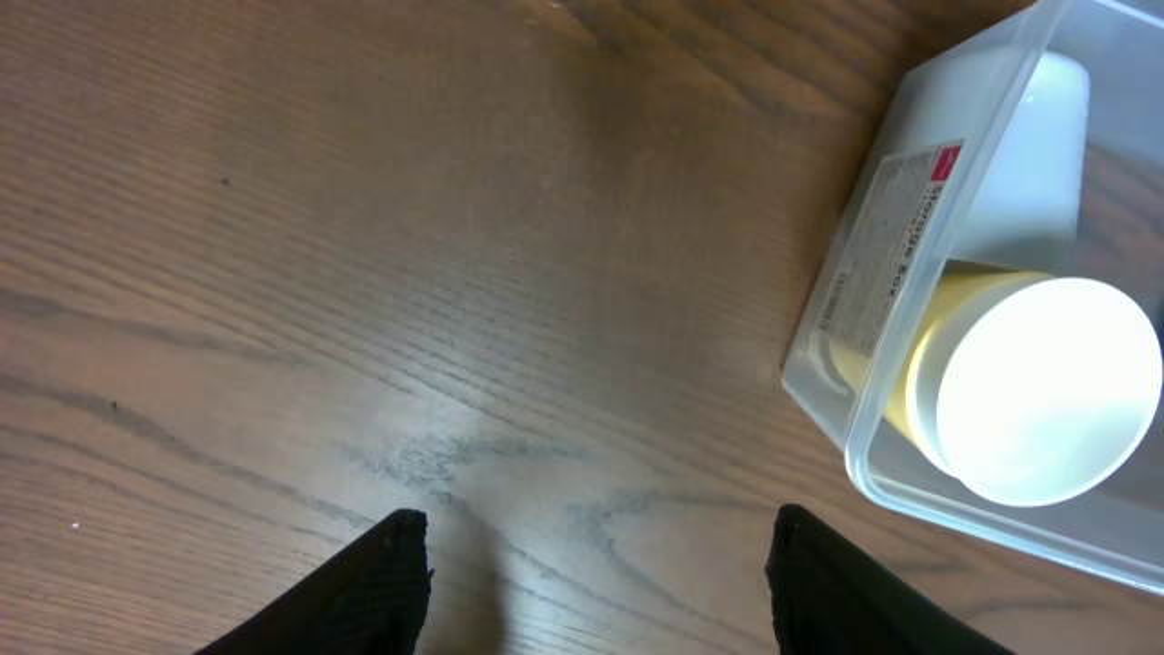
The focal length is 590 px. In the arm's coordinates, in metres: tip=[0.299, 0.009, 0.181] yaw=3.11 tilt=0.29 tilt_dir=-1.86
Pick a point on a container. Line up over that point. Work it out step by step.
Container: pixel (1097, 534)
Where the gripper would land: (555, 327)
Error right in the picture ≈ 0.208 m
Error up in the picture ≈ -0.067 m
Picture right, in the arm's axes = (cos(yaw), sin(yaw)) = (cos(3.11), sin(3.11)) = (-1.000, 0.032)
Picture up, in the arm's axes = (-sin(yaw), cos(yaw)) = (-0.032, -1.000)
Move = error right × picture right + error up × picture up = 0.208 × (-1.000, 0.032) + (-0.067) × (-0.032, -1.000) = (-0.206, 0.074) m
New position = tip + move = (0.299, 0.009) + (-0.206, 0.074) = (0.093, 0.083) m
Distance to move = √((-0.206)² + 0.074²) = 0.219 m
Lined up before the move (within 0.02 m)? 0.219 ≥ 0.02, so no
